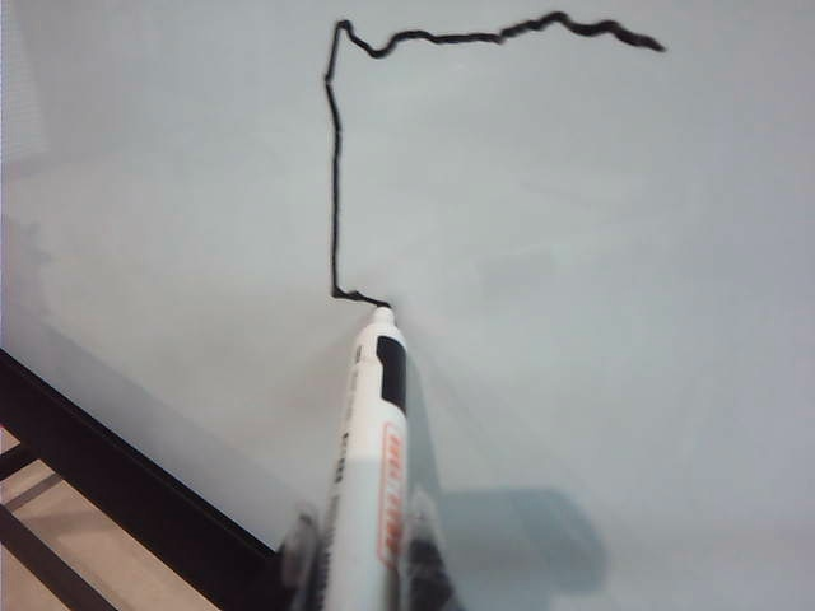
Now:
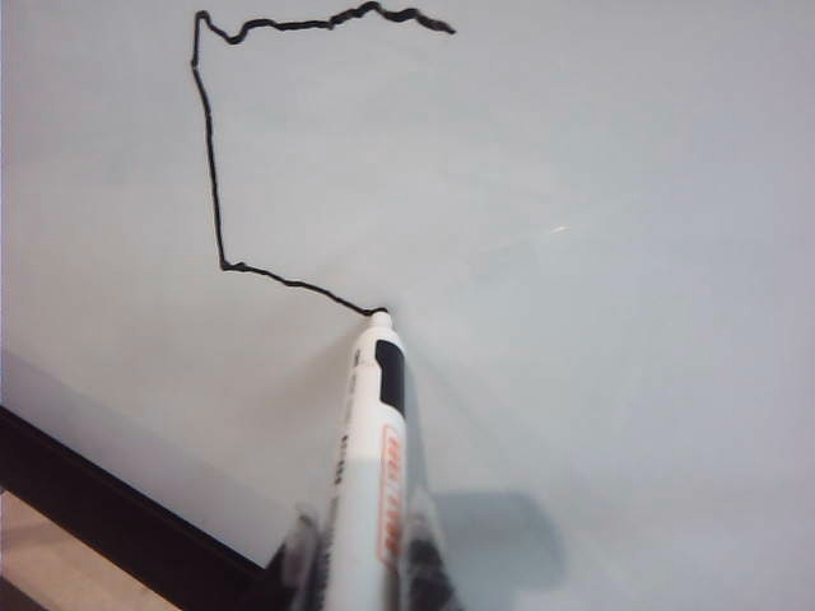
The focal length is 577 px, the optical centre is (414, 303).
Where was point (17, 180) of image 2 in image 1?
[120, 190]
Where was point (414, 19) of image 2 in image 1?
[611, 34]
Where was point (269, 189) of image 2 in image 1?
[399, 216]
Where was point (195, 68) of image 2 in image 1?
[329, 83]
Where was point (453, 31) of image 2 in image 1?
[661, 48]
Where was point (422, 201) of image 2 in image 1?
[589, 242]
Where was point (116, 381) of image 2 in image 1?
[205, 398]
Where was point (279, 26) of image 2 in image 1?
[435, 38]
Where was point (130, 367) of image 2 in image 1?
[222, 386]
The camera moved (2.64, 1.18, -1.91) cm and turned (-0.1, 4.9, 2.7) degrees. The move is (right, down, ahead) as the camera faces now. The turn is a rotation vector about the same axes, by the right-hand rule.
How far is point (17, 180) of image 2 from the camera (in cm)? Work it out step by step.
Same point in image 1: (120, 190)
Lens distortion: small
With the camera's turn undone = (120, 190) rotated by (0.1, -4.9, -2.7) degrees = (49, 199)
Shift in x = 49 - 17 = 32 px
Pixels from centre = 49 - 414 = -365 px
Depth = (focal length * move right - pixels from centre * move ahead) / shift = (577 * 2.64 - (-365) * (-1.91)) / 32 = (1523.28 - 697.15) / 32 = 826.13 / 32 = 25.8 cm
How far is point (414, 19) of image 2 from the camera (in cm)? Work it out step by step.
Same point in image 1: (611, 34)
Lens distortion: small
With the camera's turn undone = (611, 34) rotated by (0.1, -4.9, -2.7) degrees = (545, 32)
Shift in x = 545 - 414 = 131 px
Pixels from centre = 545 - 414 = 131 px
Depth = (focal length * move right - pixels from centre * move ahead) / shift = (577 * 2.64 - 131 * (-1.91)) / 131 = (1523.28 - (-250.21)) / 131 = 1773.49 / 131 = 13.5 cm
